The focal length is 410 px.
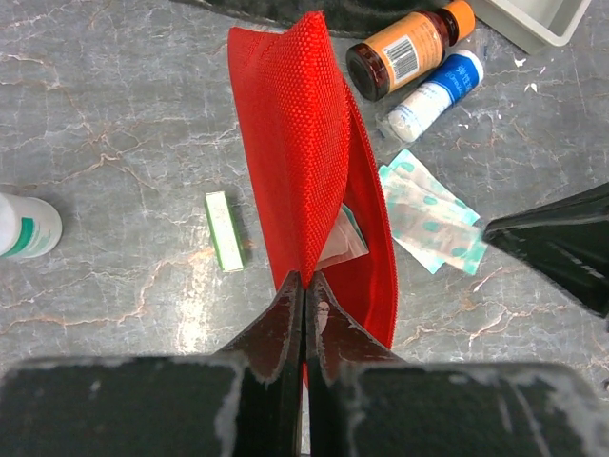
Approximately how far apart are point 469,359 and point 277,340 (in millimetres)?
319

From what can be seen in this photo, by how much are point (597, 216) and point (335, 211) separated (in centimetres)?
15.6

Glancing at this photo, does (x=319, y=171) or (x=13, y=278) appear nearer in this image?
(x=319, y=171)

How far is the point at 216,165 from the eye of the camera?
1.078 ft

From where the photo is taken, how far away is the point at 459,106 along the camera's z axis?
348 millimetres

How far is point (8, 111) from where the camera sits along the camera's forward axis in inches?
12.40

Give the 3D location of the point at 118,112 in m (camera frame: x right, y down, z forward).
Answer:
(-0.145, -0.090, 0.322)

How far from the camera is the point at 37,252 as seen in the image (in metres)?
0.299

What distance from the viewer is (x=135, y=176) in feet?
1.059

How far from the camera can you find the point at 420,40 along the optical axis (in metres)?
0.299

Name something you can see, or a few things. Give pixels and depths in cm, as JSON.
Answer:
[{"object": "red fabric first-aid pouch", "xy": [310, 162], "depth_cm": 11.0}]

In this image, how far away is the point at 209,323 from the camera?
12.87 inches

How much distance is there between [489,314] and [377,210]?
242mm

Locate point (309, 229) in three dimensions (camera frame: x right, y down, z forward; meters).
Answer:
(0.002, 0.000, 0.119)

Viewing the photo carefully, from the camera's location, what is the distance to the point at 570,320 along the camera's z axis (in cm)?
35.5

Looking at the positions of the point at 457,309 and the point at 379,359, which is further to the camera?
the point at 457,309

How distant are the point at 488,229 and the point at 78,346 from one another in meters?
0.312

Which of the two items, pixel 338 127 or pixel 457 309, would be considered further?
pixel 457 309
